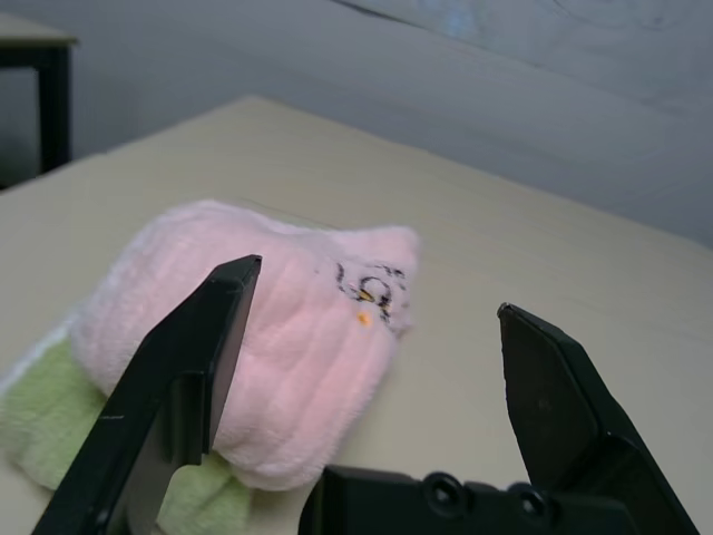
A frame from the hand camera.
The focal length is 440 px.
(1) depth of point column 612, row 455
Solution: 0.080 metres.
